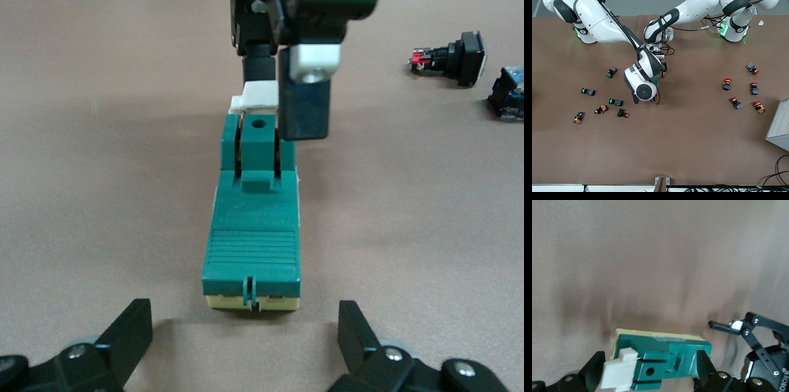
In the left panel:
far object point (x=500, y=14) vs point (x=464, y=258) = point (x=500, y=14)
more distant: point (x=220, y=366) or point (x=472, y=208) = point (x=472, y=208)
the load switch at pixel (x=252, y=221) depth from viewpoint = 154mm
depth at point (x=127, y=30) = 423mm
